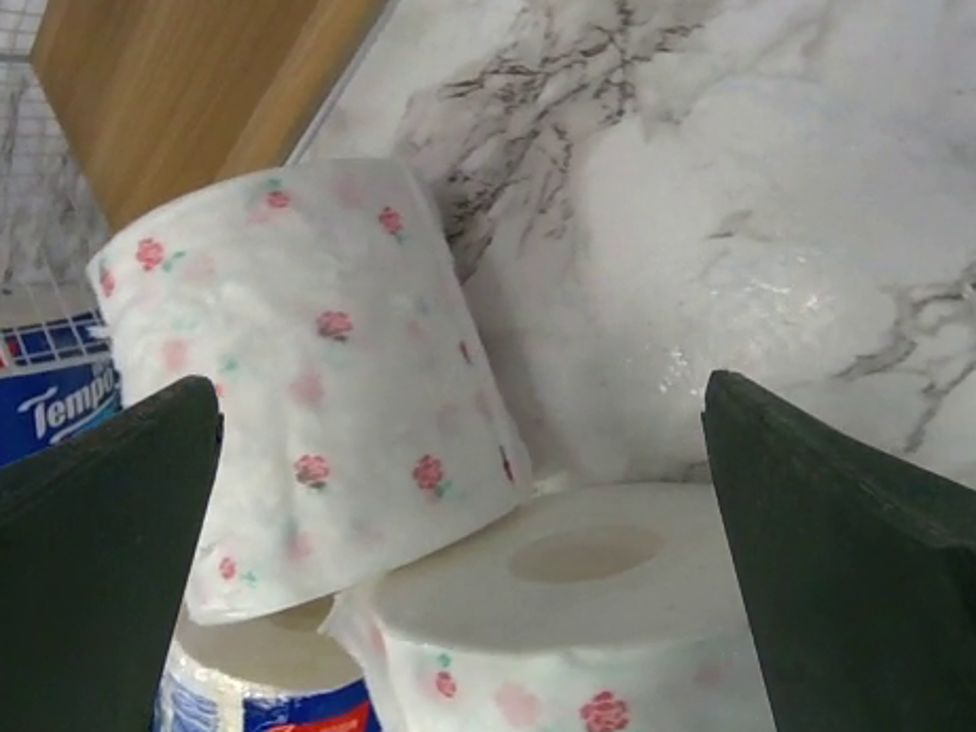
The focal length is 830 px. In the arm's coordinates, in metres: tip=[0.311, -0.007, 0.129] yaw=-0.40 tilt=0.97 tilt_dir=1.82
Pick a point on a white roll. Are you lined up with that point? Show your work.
White roll: pixel (297, 286)
Where the gripper would land if it went straight down: (737, 303)
Offset right in the picture ≈ -0.087 m
Offset up in the picture ≈ 0.006 m
Picture right, in the arm's axes = (cos(yaw), sin(yaw)) = (cos(-0.40), sin(-0.40)) = (0.921, -0.389)
Picture up, in the arm's axes = (-sin(yaw), cos(yaw)) = (0.389, 0.921)
Move = offset right * picture right + offset up * picture up = -0.087 * (0.921, -0.389) + 0.006 * (0.389, 0.921) = (-0.078, 0.039) m
Goal = tip + move = (0.311, -0.007) + (-0.078, 0.039) = (0.233, 0.032) m
Length of the move = sqrt((-0.078)^2 + 0.039^2) = 0.087 m
Lined up (within 0.02 m)? 0.087 >= 0.02, so no
